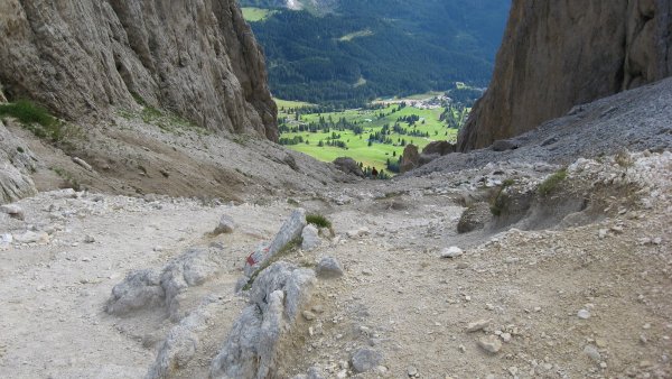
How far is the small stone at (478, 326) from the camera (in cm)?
886.7
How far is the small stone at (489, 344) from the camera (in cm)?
851.6
